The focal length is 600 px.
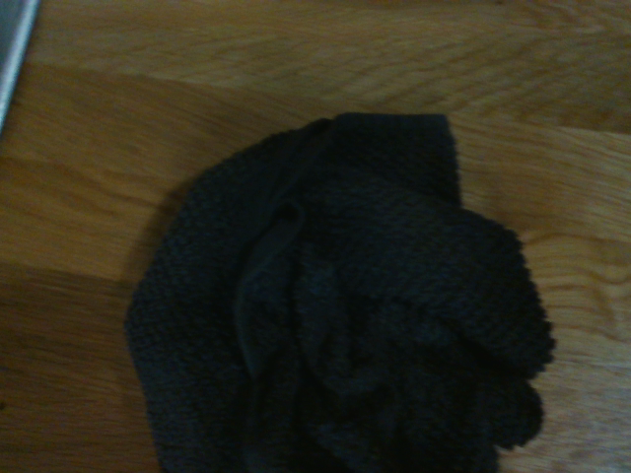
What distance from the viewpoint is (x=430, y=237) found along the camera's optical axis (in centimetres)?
22.3

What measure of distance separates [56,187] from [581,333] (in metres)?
0.226

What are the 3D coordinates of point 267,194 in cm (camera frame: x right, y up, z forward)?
(-1.9, 1.4, 22.8)

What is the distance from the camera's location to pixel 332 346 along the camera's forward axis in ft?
0.707

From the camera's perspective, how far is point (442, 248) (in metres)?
0.222

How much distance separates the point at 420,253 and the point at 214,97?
0.390 ft

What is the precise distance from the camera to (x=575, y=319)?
237mm

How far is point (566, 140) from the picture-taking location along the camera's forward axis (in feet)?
0.837

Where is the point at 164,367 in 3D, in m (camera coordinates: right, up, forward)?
(-0.054, -0.049, 0.214)

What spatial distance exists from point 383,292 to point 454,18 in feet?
0.440

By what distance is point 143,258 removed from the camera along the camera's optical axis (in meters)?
0.252

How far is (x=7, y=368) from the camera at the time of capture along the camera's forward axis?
244mm

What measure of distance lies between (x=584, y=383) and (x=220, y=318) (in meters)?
0.141

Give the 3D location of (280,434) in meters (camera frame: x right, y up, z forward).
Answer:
(-0.012, -0.068, 0.202)

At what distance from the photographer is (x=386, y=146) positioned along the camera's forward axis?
0.246 meters

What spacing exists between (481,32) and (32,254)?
218 millimetres

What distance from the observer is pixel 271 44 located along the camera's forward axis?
0.896 feet

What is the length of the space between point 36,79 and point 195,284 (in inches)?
5.24
